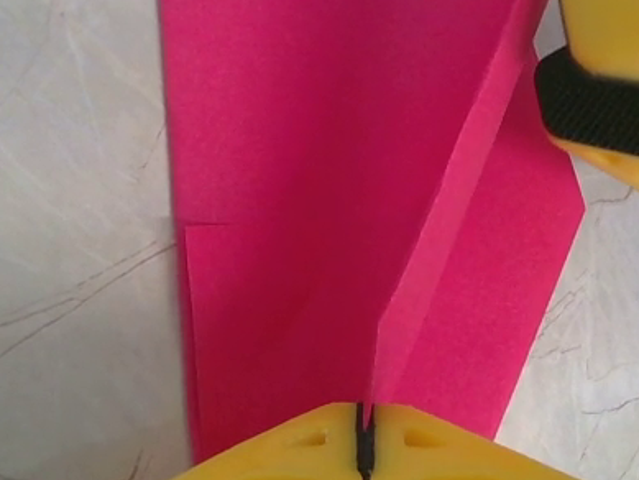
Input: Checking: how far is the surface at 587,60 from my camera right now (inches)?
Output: around 3.2 inches
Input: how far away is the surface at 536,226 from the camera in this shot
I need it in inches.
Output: around 5.5 inches
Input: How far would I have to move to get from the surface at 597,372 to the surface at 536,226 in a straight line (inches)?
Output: around 1.6 inches
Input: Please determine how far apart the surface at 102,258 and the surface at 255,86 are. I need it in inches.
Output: around 1.5 inches
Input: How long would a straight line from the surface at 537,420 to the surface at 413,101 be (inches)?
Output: around 2.8 inches
